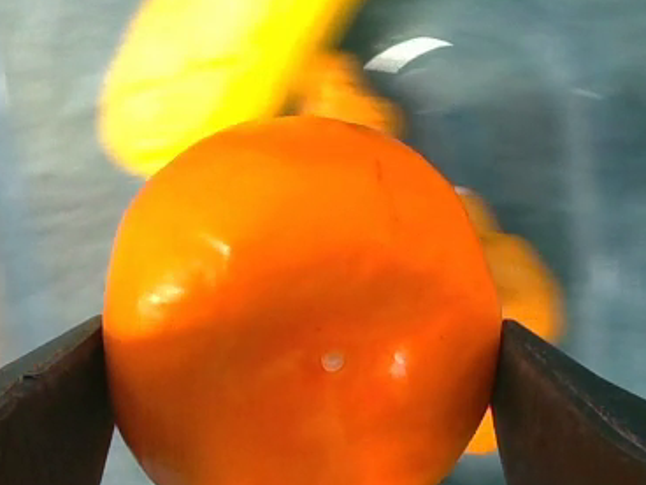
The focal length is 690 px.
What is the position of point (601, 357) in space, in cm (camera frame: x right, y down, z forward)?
(9.2, 3.8, 22.7)

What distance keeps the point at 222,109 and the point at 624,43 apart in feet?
0.390

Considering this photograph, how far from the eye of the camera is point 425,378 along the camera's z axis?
0.391ft

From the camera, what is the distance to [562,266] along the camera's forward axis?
0.224 metres

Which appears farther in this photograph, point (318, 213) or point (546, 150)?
point (546, 150)

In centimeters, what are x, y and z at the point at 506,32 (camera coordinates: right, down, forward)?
(5.6, -6.4, 21.1)

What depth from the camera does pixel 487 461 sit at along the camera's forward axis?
252 millimetres

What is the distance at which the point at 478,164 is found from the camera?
22.5 cm

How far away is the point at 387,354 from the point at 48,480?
0.058 m

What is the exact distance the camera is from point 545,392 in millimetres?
109

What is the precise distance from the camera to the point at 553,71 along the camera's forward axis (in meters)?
0.209

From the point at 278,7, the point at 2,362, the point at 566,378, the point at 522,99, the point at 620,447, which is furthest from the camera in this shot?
the point at 2,362

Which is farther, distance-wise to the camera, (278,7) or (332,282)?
(278,7)

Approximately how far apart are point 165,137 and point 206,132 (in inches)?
0.49

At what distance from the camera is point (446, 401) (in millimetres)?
122

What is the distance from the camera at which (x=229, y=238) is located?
0.110 m

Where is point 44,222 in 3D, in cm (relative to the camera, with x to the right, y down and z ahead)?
(-12.1, -0.9, 30.0)

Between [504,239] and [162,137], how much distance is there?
107 mm

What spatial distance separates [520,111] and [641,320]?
0.077m

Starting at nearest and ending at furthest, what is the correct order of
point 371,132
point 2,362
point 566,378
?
point 566,378
point 371,132
point 2,362

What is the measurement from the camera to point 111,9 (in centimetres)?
26.0

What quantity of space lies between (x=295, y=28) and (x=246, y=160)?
8.7 centimetres

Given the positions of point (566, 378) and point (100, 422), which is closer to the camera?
point (566, 378)
